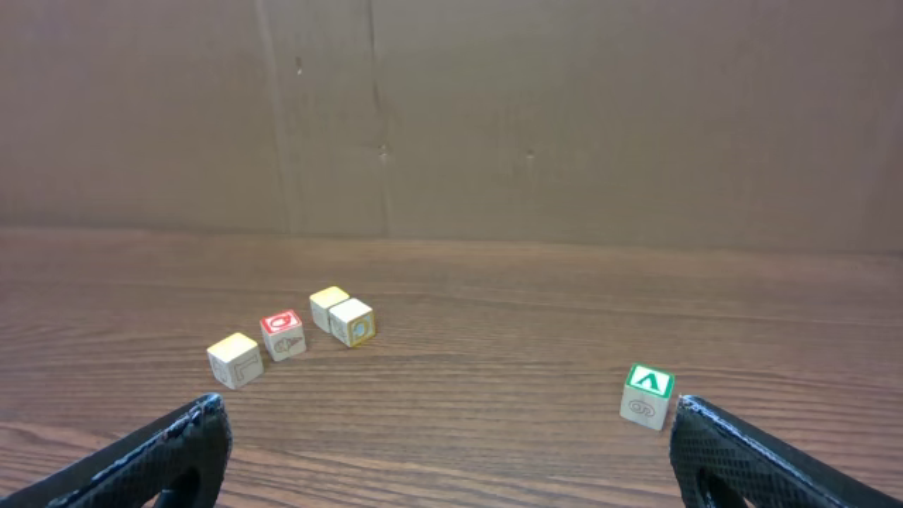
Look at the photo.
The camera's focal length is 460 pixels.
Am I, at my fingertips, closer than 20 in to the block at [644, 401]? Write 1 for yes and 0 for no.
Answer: 1
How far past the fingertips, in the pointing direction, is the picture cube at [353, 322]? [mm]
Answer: 280 mm.
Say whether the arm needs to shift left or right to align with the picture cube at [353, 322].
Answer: Left.
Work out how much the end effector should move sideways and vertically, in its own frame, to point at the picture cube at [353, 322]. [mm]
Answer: Left by 88 mm / down by 160 mm.
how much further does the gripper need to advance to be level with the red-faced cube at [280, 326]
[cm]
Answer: 26.9 cm.
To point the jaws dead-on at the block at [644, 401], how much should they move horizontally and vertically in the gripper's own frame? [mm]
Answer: Right by 139 mm / down by 161 mm.
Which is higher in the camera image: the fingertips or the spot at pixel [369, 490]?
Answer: The fingertips.
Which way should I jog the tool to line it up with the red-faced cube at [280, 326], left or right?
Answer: Left.
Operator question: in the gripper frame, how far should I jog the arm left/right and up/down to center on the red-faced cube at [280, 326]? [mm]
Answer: Left by 151 mm / down by 157 mm.
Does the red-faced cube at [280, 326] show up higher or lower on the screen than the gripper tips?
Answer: Higher.
